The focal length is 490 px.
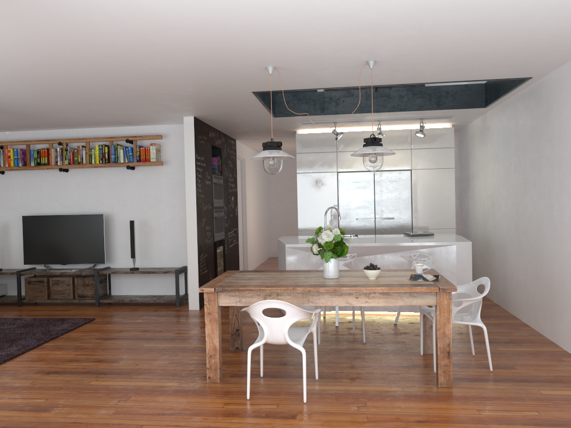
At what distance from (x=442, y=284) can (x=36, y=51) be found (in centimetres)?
342

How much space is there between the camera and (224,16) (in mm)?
3009

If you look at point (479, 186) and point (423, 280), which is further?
point (479, 186)

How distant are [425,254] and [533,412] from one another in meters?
2.57

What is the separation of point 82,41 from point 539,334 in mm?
4811

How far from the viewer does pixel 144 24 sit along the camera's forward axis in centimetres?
310

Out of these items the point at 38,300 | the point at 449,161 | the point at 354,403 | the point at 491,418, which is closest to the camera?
the point at 491,418

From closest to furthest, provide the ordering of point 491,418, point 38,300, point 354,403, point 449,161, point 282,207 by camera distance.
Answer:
point 491,418
point 354,403
point 38,300
point 449,161
point 282,207

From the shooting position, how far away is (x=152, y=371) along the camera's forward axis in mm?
4069

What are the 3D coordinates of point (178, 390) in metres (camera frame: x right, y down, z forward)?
(-0.79, 1.30, 3.65)

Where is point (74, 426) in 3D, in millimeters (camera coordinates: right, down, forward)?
(-1315, 1329, 3089)

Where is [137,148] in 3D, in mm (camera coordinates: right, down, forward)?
(-2055, -910, 6864)

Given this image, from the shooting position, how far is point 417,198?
24.7ft

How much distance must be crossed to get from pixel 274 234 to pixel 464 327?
760cm

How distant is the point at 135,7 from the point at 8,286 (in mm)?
5994

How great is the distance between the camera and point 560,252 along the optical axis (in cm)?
443

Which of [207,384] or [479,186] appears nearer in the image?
[207,384]

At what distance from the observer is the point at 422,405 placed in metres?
3.28

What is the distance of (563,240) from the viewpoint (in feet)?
14.3

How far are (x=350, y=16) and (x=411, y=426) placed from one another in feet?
8.29

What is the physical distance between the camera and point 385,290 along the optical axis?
3584 mm

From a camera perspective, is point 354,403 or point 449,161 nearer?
point 354,403

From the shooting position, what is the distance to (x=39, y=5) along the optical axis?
2.77m
